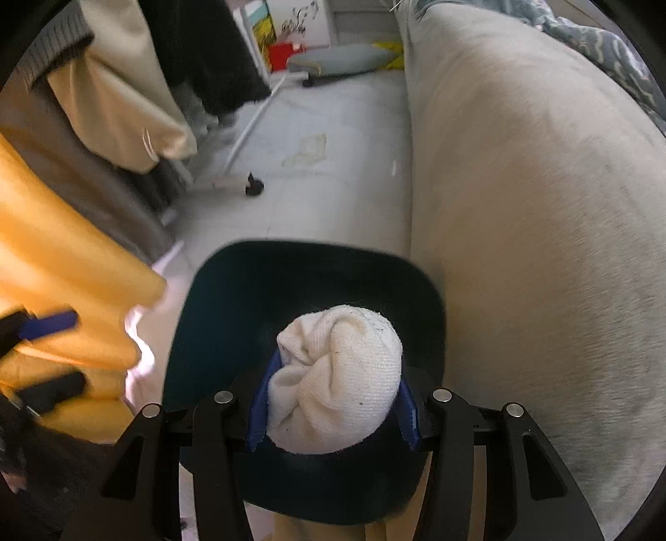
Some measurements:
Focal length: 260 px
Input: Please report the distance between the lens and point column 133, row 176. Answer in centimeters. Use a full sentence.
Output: The distance from the camera to point column 133, row 176 is 42.1 centimeters.
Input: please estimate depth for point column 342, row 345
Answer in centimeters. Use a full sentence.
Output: Measured from the camera, point column 342, row 345 is 8.9 centimeters away.
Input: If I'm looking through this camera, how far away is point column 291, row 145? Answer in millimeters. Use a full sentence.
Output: Seen from the camera, point column 291, row 145 lies at a depth of 688 millimeters.
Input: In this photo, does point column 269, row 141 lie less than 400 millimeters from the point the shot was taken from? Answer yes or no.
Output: no
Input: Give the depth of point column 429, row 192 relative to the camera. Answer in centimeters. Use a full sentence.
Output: Along the camera's viewing axis, point column 429, row 192 is 28.0 centimeters out.
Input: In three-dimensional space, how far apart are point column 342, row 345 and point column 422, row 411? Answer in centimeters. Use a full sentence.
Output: Measured in 3D, the distance from point column 342, row 345 to point column 422, row 411 is 3.7 centimeters.
